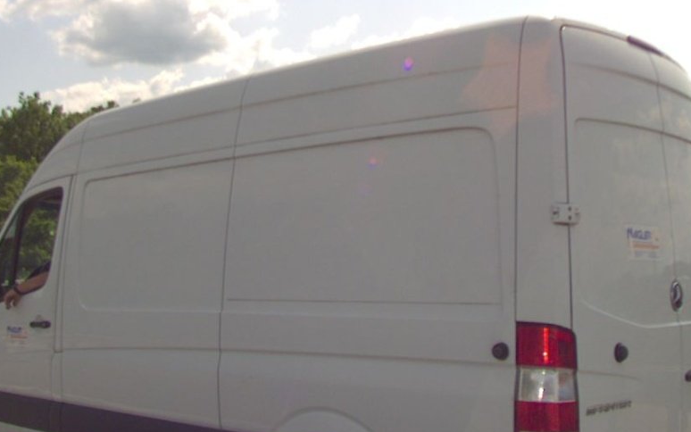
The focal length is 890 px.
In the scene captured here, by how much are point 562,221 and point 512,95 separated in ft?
1.77

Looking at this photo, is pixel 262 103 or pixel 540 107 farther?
pixel 262 103

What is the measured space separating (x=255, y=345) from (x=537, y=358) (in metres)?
1.50

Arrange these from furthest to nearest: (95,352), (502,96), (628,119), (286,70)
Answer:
(95,352), (286,70), (502,96), (628,119)

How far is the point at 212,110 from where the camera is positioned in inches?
187

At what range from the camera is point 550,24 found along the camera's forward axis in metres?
3.48

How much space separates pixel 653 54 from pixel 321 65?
157cm

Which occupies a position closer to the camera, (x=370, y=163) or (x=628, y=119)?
(x=628, y=119)

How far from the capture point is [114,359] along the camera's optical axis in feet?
16.3

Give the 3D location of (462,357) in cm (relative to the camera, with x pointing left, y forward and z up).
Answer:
(-46, 343, -53)

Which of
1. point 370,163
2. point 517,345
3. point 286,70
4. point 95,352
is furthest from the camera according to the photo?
point 95,352

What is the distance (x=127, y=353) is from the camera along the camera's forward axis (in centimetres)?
490

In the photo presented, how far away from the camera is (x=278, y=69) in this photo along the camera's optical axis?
454 cm

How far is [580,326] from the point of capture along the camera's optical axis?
10.3ft

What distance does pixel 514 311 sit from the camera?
3339mm

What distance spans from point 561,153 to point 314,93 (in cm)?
135

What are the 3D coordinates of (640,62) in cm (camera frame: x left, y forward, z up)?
(-107, 328, 54)

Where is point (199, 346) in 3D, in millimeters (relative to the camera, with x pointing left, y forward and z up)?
(737, 4476, -646)

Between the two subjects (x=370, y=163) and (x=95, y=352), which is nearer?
(x=370, y=163)

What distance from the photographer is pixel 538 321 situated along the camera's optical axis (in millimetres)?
3294

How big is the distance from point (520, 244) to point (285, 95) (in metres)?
1.52

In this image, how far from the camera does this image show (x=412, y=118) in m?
3.80

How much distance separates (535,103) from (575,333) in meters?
0.87
